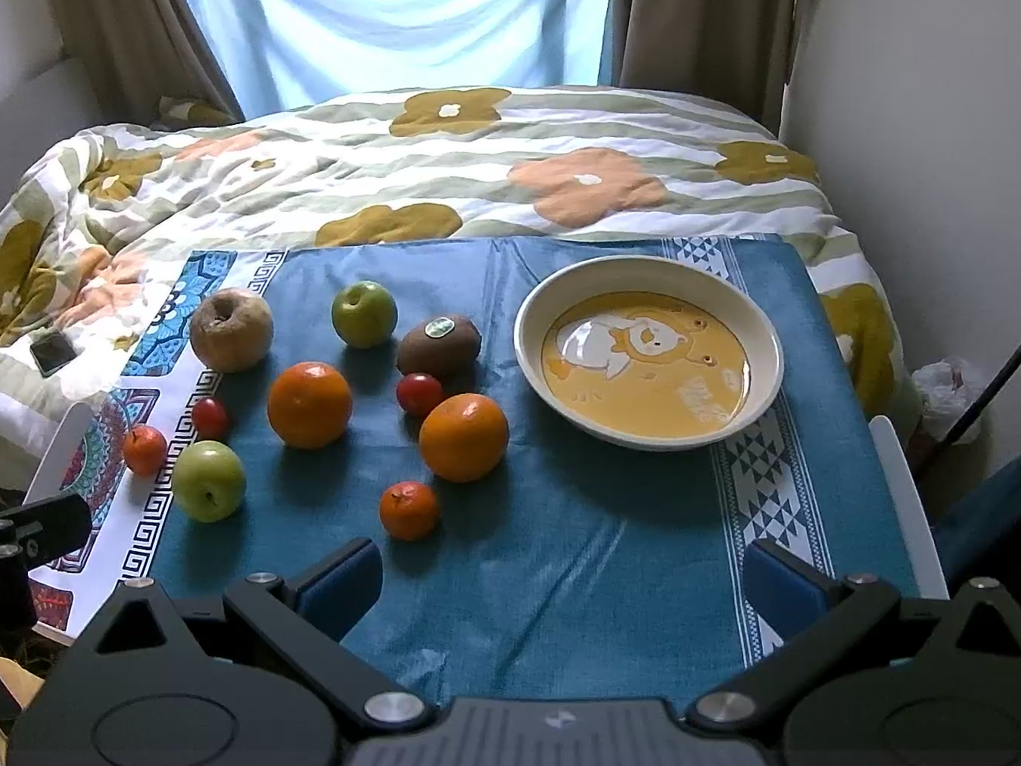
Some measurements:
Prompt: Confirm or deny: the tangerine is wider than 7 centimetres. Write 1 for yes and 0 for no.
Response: 0

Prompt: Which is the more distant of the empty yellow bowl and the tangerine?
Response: The empty yellow bowl

